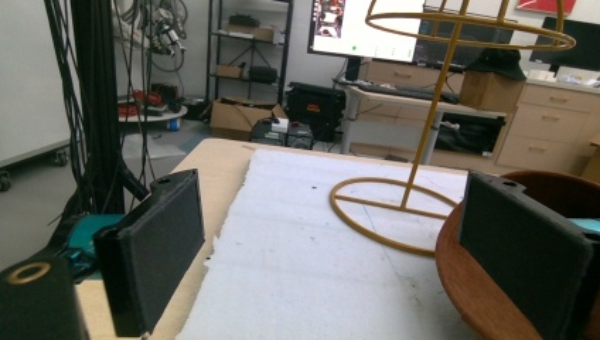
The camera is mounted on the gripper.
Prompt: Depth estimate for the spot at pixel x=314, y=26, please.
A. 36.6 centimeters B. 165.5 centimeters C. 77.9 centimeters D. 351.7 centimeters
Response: B.

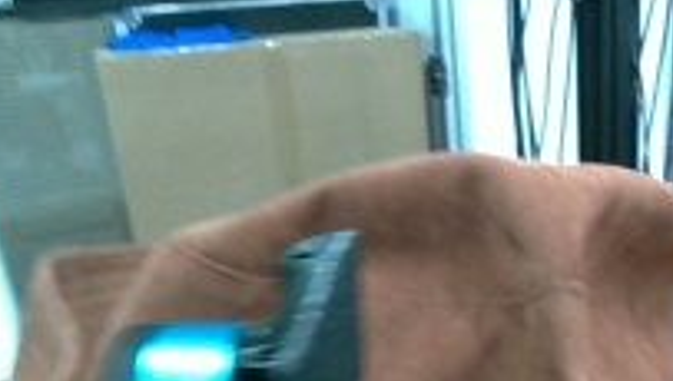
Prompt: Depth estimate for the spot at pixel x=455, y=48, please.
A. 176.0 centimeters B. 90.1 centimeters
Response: A.

